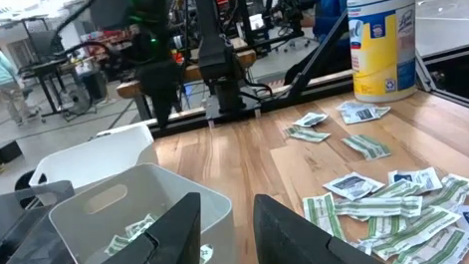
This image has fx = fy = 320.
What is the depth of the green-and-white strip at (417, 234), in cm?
29.4
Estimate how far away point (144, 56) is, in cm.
44.4
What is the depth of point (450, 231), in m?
0.28
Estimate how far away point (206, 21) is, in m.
0.65
